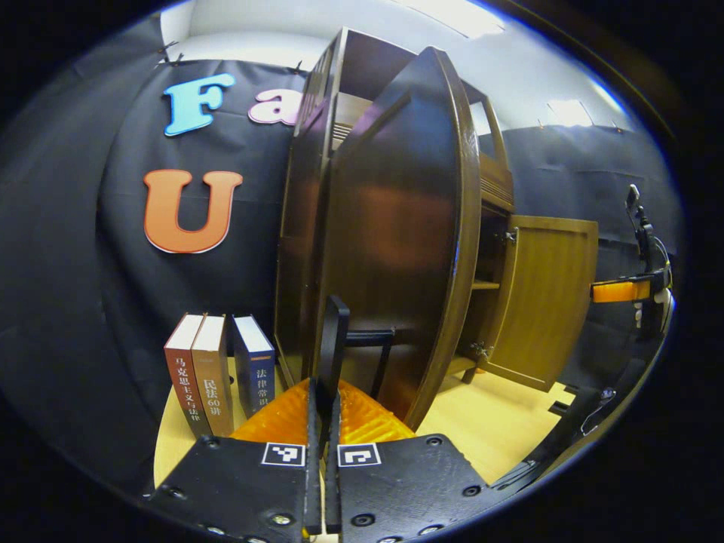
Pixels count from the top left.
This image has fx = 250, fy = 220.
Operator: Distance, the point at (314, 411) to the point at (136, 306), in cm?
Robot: 78.7 centimeters
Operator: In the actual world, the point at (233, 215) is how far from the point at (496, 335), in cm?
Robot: 87.2 centimeters
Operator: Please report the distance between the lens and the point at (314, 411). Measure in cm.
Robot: 9.2 centimeters
